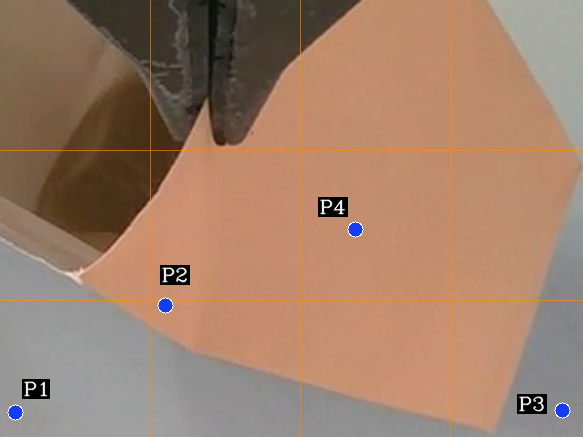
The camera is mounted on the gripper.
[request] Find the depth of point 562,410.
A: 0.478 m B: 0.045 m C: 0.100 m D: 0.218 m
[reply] A
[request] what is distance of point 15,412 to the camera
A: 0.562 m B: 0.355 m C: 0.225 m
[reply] A
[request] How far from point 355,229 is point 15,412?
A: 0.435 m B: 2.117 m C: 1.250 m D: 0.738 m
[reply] A
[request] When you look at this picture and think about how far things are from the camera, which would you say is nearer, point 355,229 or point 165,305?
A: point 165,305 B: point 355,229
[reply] A
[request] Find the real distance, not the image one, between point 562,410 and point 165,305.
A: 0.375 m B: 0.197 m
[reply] A
